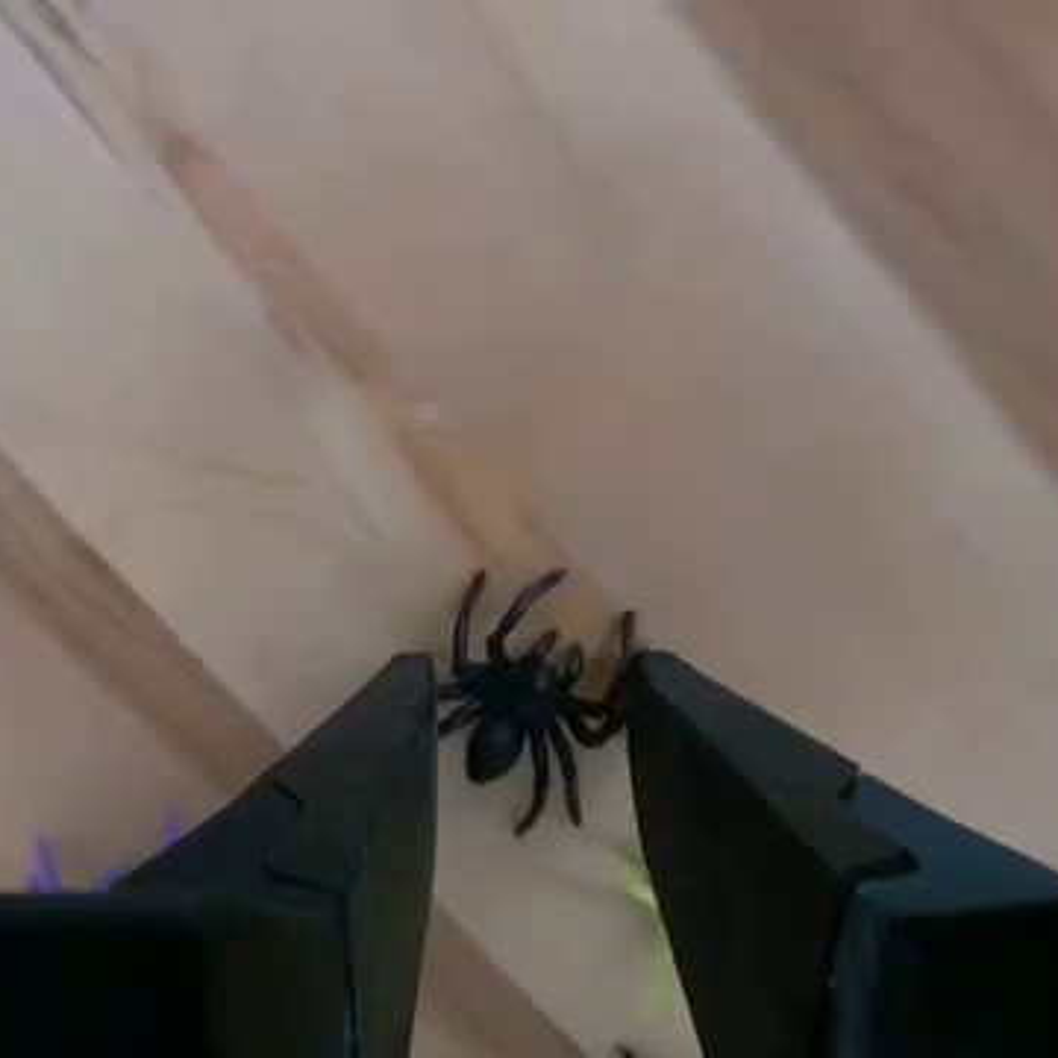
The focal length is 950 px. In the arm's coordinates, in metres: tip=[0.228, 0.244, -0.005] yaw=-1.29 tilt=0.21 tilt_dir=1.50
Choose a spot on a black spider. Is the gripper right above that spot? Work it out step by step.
Black spider: at (521, 715)
Where the gripper would land: (556, 669)
Error right in the picture ≈ -0.005 m
Error up in the picture ≈ -0.006 m
Picture right, in the arm's axes = (cos(yaw), sin(yaw)) = (cos(-1.29), sin(-1.29)) = (0.277, -0.961)
Picture up, in the arm's axes = (-sin(yaw), cos(yaw)) = (0.961, 0.277)
Move = error right × picture right + error up × picture up = -0.005 × (0.277, -0.961) + (-0.006) × (0.961, 0.277) = (-0.007, 0.003) m
New position = tip + move = (0.228, 0.244) + (-0.007, 0.003) = (0.221, 0.247) m
Length of the move = √((-0.007)² + 0.003²) = 0.008 m
Lined up (within 0.02 m)? 0.008 < 0.02, so yes
